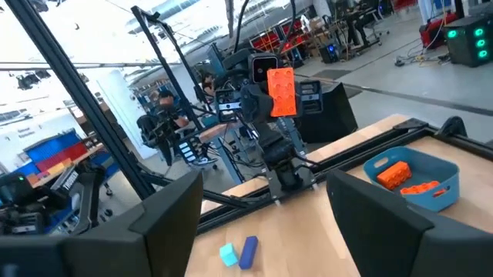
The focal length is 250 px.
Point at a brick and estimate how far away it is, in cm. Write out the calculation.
Pixel: (281, 91)
Edge pixels: (280, 68), (283, 116)
Size in pixels = sqrt((283 - 280)^2 + (116 - 68)^2) = 48 px
Physical size ≈ 7.0 cm
Depth = focal length * physical size / size in pixels = 250 * 7.0 / 48 = 36.5 cm
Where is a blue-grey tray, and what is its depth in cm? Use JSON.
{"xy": [439, 171], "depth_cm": 44.9}
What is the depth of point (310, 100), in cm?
46.8
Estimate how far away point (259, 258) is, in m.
0.519
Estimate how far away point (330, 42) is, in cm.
553.6
